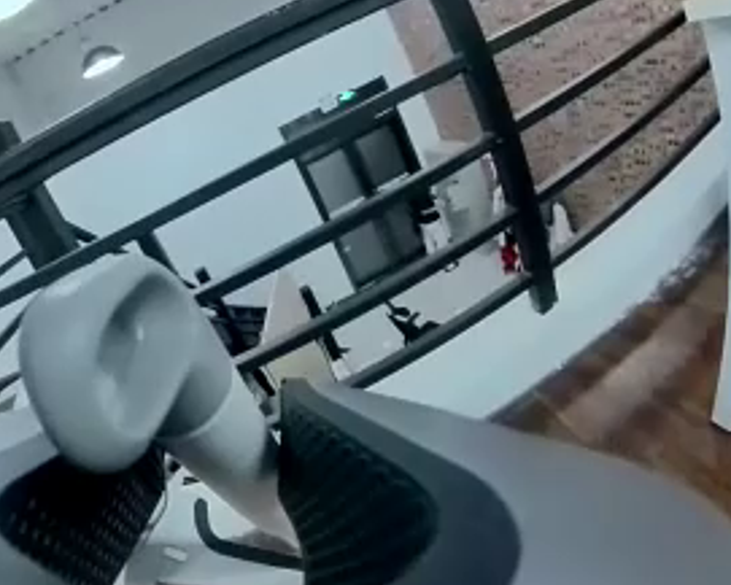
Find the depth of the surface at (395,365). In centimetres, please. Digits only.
100.4
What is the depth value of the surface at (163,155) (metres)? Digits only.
4.357
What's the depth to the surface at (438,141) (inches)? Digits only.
253.3
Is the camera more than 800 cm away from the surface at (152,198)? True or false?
false
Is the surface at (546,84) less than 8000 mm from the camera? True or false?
true
